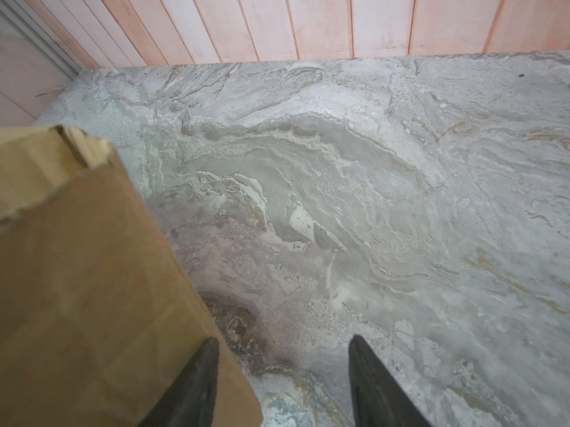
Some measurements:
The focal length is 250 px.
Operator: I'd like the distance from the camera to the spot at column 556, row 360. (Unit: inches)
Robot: 5.6 in, roughly.
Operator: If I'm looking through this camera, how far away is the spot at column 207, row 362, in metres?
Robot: About 0.080 m from the camera.
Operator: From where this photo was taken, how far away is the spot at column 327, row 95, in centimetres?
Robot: Close to 29.1 cm.
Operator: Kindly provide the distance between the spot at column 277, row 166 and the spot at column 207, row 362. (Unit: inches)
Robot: About 8.2 in apart.
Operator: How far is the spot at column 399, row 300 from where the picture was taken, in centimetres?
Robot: Around 17.7 cm.
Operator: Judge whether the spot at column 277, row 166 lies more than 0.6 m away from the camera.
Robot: nope
